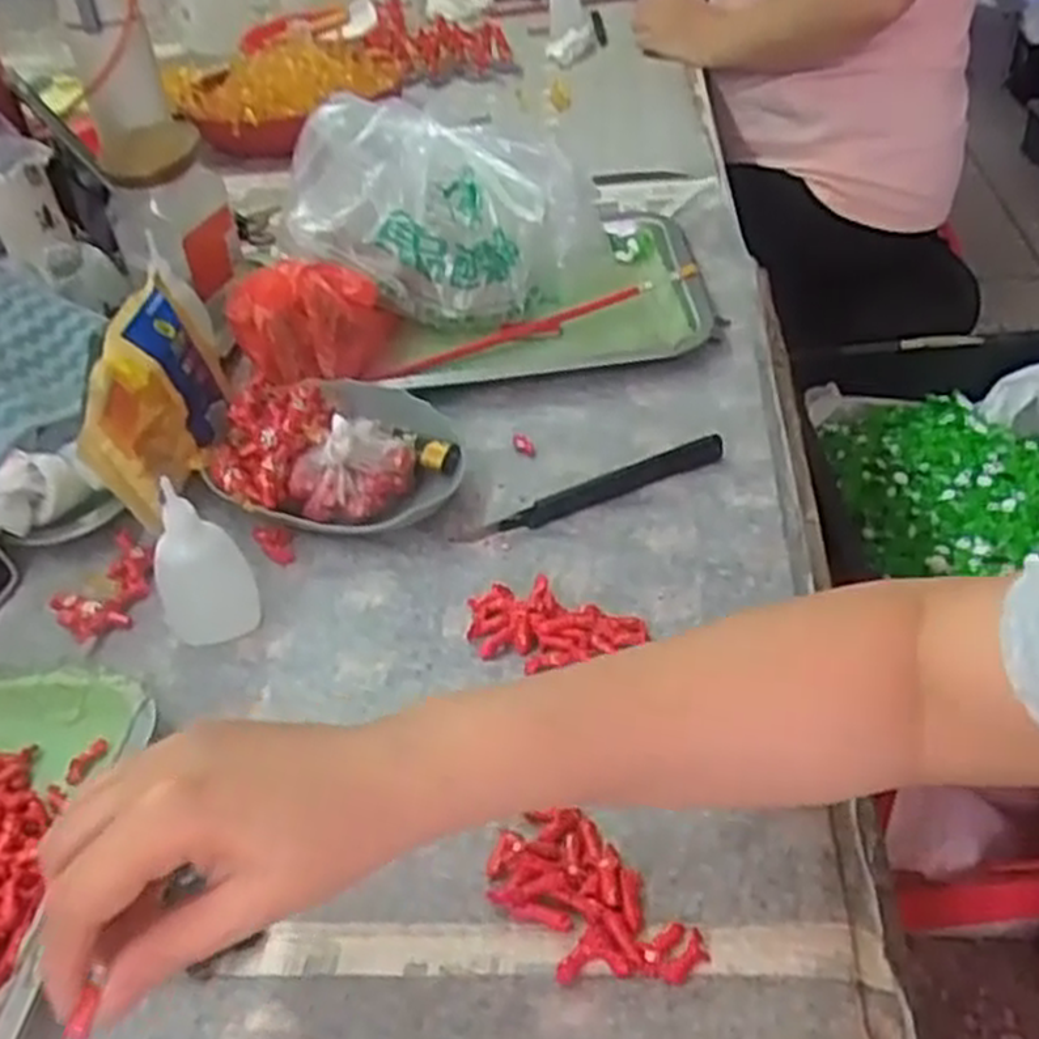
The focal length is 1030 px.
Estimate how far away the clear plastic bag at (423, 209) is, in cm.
73.4
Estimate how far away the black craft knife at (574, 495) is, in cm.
58.7
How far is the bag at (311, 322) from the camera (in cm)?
68.0
